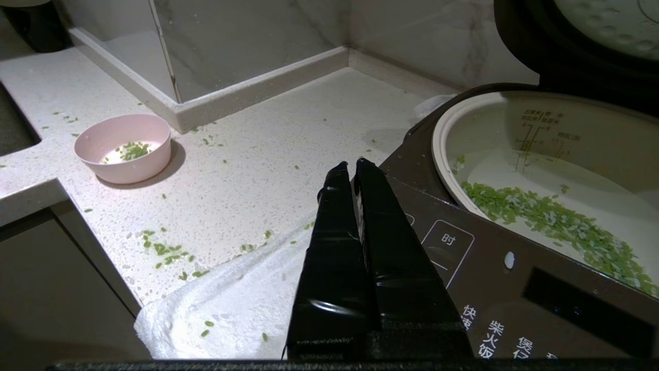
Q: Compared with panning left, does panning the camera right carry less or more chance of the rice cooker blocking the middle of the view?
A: More
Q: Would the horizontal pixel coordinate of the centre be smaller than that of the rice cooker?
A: Yes
